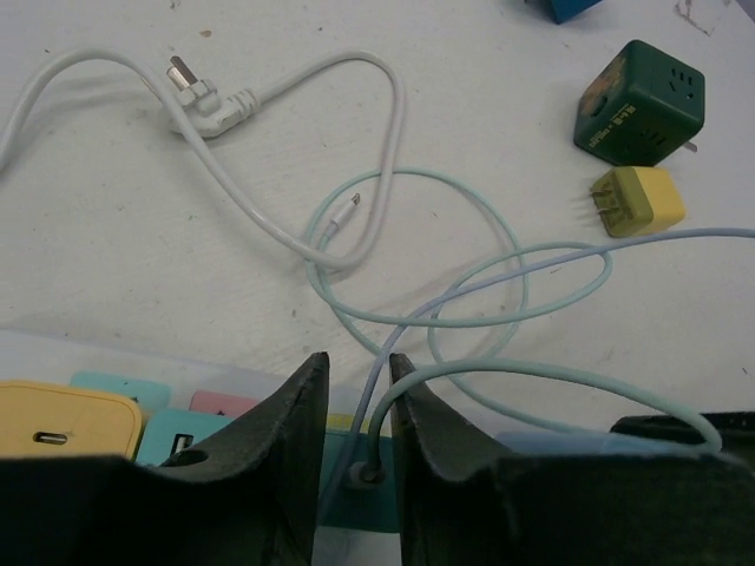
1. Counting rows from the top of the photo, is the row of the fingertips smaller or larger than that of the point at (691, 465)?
The row number is smaller for the fingertips.
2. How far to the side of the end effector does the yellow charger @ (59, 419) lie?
For the yellow charger @ (59, 419): 94mm left.
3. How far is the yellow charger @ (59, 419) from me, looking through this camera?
143mm from the camera.
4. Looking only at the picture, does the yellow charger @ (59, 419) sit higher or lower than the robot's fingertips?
The yellow charger @ (59, 419) is lower in the picture.
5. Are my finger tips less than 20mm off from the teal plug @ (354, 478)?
no
